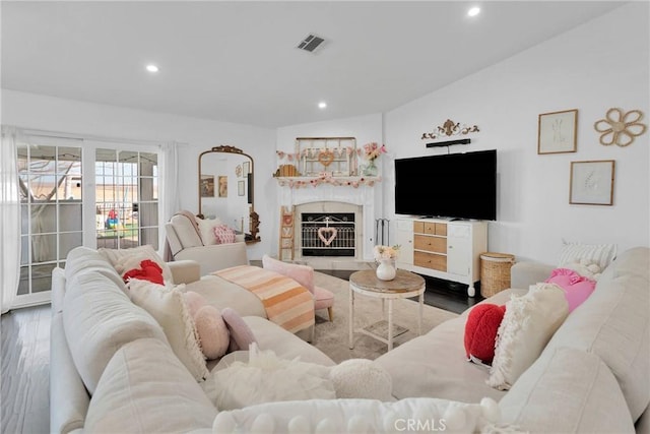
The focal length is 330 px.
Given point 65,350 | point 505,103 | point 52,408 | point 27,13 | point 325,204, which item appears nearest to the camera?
point 52,408

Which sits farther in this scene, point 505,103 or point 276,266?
point 505,103

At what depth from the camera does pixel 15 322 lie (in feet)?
10.9

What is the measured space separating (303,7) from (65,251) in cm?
405

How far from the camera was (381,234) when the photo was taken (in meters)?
5.61

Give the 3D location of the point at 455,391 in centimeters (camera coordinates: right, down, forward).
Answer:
(54, 73, 137)

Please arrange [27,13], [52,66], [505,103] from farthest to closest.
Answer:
[505,103], [52,66], [27,13]

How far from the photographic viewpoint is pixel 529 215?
3.88m

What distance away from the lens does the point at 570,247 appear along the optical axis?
2969 millimetres

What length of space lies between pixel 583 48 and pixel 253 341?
4.22 metres

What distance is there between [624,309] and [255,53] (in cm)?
338

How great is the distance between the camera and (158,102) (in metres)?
4.34

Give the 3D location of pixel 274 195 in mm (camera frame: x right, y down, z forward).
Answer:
(-943, -400, 6160)

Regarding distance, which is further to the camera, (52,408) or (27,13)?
(27,13)

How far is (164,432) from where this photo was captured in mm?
633

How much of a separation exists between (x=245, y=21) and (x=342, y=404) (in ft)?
9.71

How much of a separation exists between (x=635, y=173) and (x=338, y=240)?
395 centimetres

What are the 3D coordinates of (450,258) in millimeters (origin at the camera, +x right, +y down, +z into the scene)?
(1637, 544, 4285)

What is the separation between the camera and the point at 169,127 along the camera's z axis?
4875 mm

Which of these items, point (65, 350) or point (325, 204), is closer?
point (65, 350)

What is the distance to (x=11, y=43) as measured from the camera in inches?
110

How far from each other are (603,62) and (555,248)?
1.95m

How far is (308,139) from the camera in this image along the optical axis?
5848 millimetres
